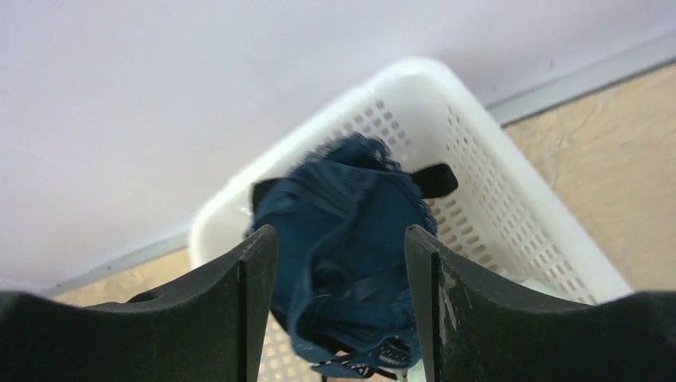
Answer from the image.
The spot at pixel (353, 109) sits 274mm from the camera.
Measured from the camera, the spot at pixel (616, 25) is 260mm away.
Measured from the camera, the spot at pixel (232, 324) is 88mm away.
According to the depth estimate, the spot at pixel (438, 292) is 97mm from the camera.
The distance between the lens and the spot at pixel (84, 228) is 427mm.
